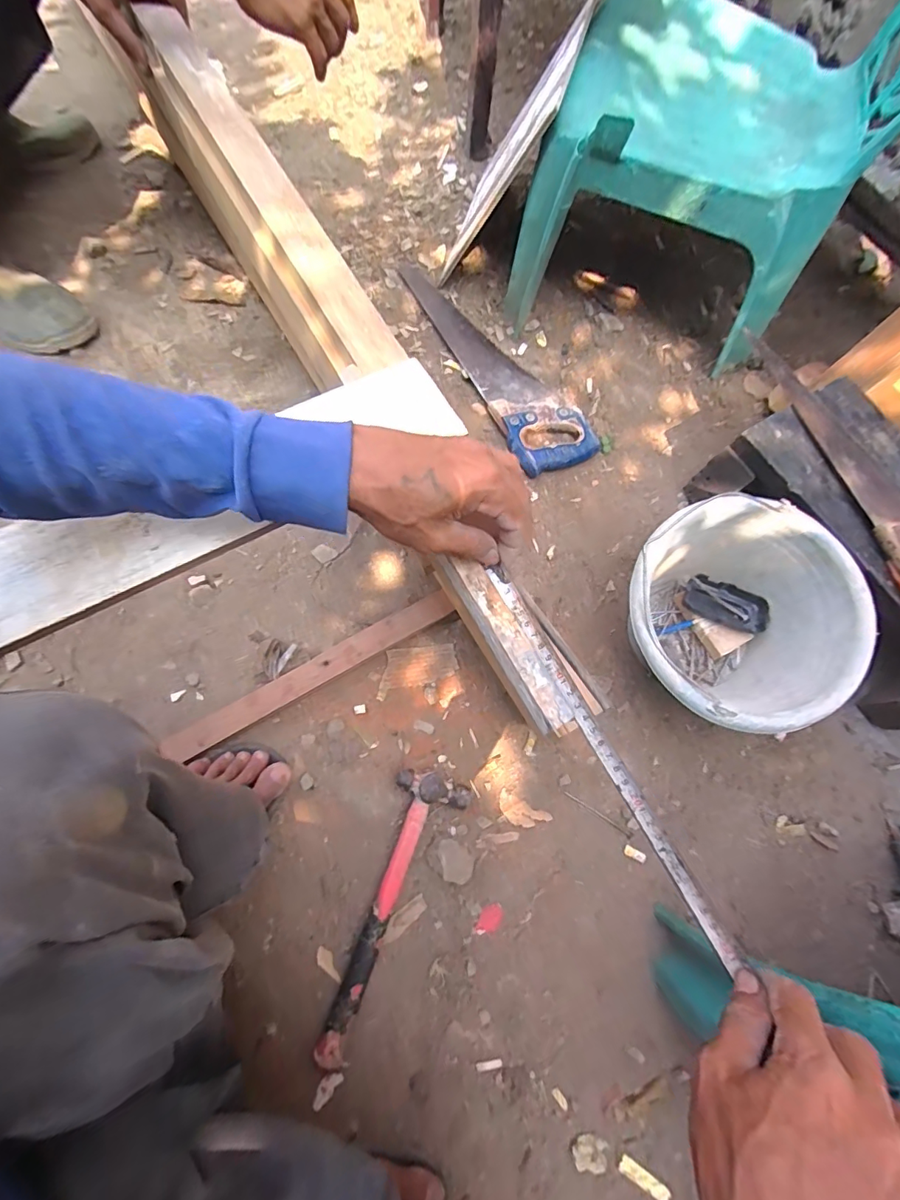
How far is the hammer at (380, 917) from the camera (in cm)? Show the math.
Edge pixels: (449, 779), (314, 1062)
Actual span parallel to the image plane ≈ 37.4 cm
Apparent span = sqrt((449 - 314)^2 + (1062 - 779)^2) = 314 px
Focal length ≈ 480 px
Depth = focal length * actual span / apparent span = 480 * 37.4 / 314 = 57.2 cm
